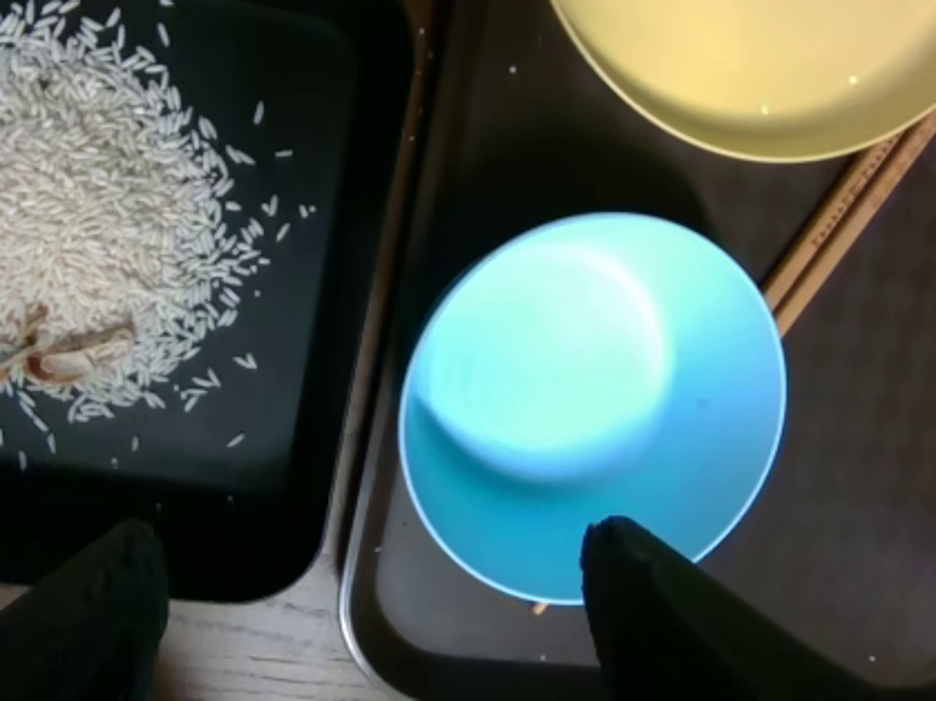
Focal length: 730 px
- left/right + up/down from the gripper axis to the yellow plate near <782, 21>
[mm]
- The gripper should go 142 millimetres to the right and 50 millimetres up.
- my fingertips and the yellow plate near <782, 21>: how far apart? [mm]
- It measures 246 millimetres.
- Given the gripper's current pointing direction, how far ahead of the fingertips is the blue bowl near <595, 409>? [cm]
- Estimated 14.8 centimetres.
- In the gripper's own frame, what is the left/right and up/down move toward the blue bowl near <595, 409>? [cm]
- To center the blue bowl near <595, 409> on the tool axis, the gripper moves 8.2 centimetres to the right and 7.9 centimetres down.
